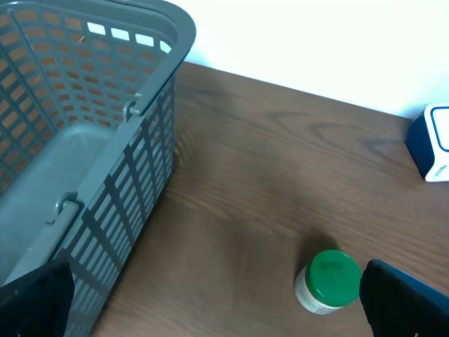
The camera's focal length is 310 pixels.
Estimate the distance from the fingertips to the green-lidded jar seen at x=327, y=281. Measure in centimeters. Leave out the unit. 32.7
